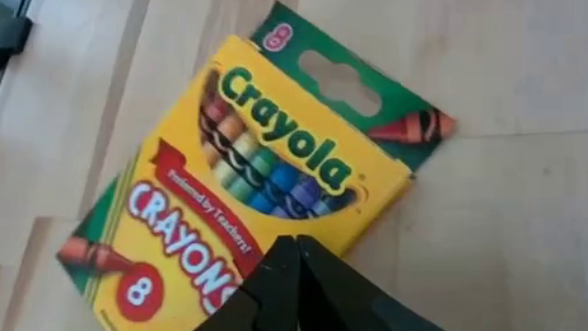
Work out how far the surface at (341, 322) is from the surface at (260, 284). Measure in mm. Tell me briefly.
About 17 mm.
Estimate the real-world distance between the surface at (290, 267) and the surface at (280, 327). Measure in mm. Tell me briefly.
roughly 23 mm
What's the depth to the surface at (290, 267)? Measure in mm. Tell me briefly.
Estimated at 84 mm.
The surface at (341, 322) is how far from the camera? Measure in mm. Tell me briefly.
Approximately 66 mm.
